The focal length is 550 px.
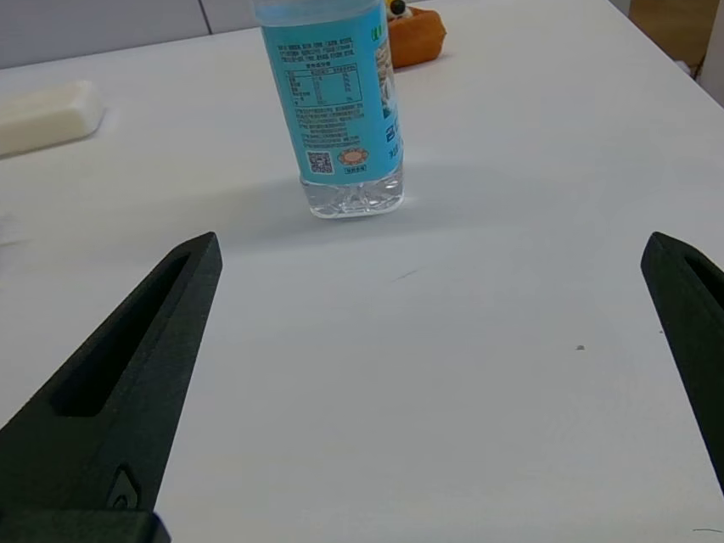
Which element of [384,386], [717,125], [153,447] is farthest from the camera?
[717,125]

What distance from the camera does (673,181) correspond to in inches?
14.65

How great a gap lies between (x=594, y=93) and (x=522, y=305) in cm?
26.4

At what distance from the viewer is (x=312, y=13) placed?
291mm

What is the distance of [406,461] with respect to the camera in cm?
25.1

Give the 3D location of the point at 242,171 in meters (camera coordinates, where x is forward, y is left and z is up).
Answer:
(0.455, 0.097, 0.081)

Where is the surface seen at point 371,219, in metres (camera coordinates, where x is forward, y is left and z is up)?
(0.387, -0.007, 0.036)

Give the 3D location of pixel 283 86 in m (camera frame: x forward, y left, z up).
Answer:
(0.326, 0.046, 0.108)

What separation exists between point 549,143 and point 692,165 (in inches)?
3.97

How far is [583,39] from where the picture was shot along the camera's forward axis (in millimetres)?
555

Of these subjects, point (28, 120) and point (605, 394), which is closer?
point (605, 394)

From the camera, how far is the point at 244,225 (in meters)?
0.398

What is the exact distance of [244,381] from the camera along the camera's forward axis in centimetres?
29.6

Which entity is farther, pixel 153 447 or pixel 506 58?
pixel 506 58

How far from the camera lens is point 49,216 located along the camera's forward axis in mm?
441

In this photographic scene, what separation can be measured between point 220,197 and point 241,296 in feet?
0.384

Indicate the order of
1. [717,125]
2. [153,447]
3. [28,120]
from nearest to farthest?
[153,447] → [717,125] → [28,120]

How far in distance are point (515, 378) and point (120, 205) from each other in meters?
0.328

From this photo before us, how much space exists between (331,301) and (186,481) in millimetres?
126

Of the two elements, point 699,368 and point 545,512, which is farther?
point 545,512

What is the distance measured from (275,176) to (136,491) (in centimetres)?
37.2

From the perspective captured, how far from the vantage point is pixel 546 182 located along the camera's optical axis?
389mm

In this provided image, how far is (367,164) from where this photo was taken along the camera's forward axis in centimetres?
35.4
